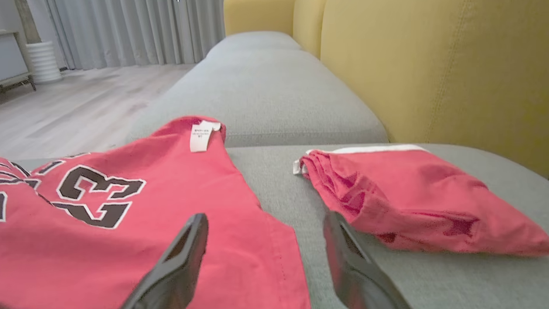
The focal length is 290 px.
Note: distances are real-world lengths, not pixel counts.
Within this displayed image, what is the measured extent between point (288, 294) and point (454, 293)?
111 mm

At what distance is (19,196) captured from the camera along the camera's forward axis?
8.28 inches

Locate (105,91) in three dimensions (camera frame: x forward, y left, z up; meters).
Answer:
(2.368, 1.381, 0.512)

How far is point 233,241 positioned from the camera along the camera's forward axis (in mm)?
196

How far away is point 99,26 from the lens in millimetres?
3331

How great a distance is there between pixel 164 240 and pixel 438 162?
0.252m

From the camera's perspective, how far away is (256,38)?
1.974 meters

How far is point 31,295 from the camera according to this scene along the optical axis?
16.2cm

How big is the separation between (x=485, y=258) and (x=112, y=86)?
2.864 m

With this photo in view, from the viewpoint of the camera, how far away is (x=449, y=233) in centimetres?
19.8

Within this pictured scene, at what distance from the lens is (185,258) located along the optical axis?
8.1 cm

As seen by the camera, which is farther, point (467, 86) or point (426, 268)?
point (467, 86)

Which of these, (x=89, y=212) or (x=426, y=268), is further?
(x=89, y=212)

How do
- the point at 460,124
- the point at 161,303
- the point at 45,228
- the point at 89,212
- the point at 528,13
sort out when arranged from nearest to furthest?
the point at 161,303, the point at 45,228, the point at 89,212, the point at 528,13, the point at 460,124

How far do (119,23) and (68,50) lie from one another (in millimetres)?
705

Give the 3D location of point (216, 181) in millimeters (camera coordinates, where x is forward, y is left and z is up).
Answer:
(277, 56, -26)

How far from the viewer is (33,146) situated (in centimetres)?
137.9

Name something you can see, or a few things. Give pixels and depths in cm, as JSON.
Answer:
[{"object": "seat", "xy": [530, 304], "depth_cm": 17.1}, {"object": "yellow backrest", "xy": [442, 52], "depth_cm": 50.3}]
